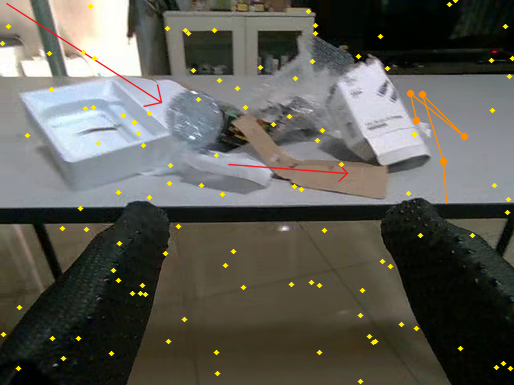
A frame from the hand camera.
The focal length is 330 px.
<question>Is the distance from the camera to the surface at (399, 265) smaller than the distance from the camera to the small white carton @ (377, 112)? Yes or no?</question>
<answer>Yes.</answer>
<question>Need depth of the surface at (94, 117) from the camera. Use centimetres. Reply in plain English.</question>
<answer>The surface at (94, 117) sits about 37.6 centimetres away.</answer>
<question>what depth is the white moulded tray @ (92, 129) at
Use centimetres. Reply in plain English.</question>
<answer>Looks like 35.2 centimetres.</answer>
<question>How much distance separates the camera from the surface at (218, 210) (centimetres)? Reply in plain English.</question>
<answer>Roughly 27.1 centimetres.</answer>
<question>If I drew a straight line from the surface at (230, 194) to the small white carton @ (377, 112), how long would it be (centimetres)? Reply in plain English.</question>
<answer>Somewhere around 17.7 centimetres.</answer>
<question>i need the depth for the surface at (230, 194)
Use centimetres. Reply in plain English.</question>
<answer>The depth is 28.0 centimetres.</answer>
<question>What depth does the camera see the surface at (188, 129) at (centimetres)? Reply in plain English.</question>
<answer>It's roughly 31.6 centimetres from the lens.</answer>
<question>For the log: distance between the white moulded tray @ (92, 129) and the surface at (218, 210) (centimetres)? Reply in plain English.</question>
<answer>Looks like 18.5 centimetres.</answer>
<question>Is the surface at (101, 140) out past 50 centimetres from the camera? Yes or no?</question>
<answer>No.</answer>
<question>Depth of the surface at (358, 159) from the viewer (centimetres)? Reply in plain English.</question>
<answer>I'd estimate 34.7 centimetres.</answer>
